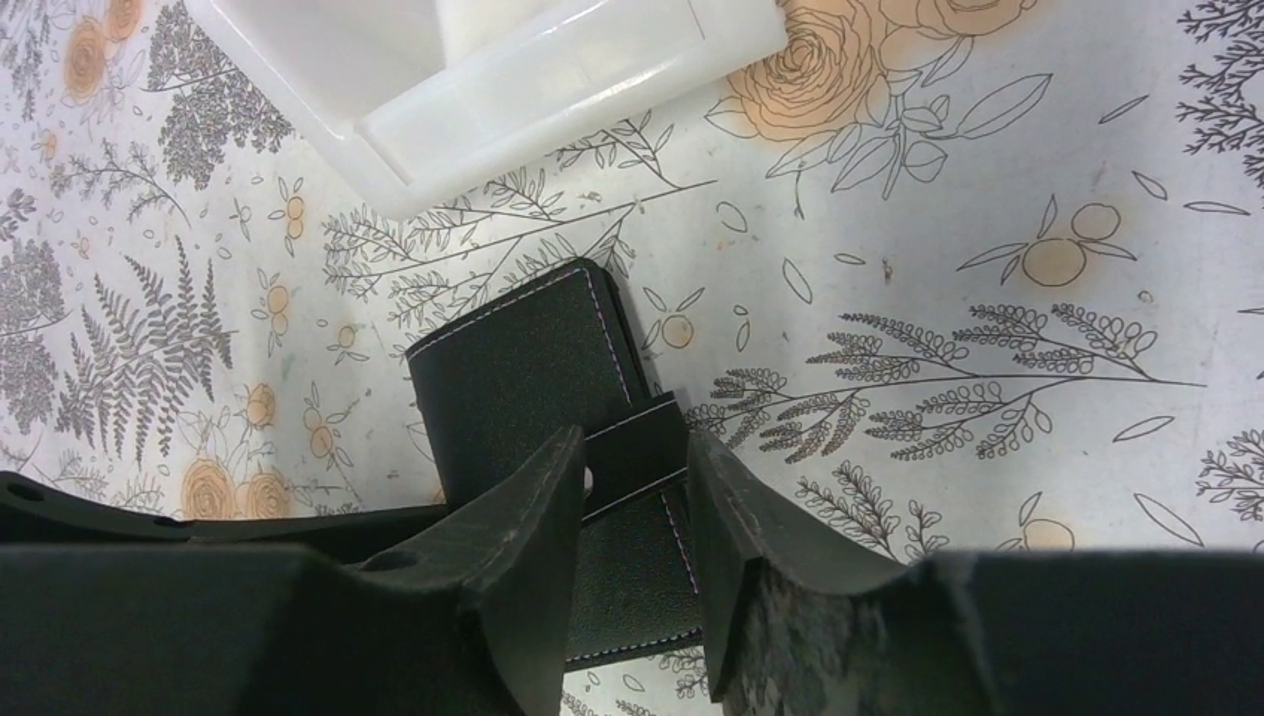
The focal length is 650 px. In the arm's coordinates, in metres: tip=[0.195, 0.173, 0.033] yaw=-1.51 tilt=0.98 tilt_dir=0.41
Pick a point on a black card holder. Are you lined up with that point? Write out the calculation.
Black card holder: pixel (528, 369)
Where the gripper would land, going straight down: (658, 439)
Offset right in the image ≈ -0.040 m
Offset up in the image ≈ 0.017 m
Image right, in the arm's axes = (cos(yaw), sin(yaw)) = (cos(-1.51), sin(-1.51)) = (0.061, -0.998)
Image up, in the arm's axes = (-sin(yaw), cos(yaw)) = (0.998, 0.061)
Move = offset right × image right + offset up × image up = -0.040 × (0.061, -0.998) + 0.017 × (0.998, 0.061) = (0.015, 0.041) m
Target = tip + move = (0.195, 0.173) + (0.015, 0.041) = (0.210, 0.214) m
Length of the move = √(0.015² + 0.041²) = 0.044 m
Lined up (within 0.02 m)? 0.044 ≥ 0.02, so no
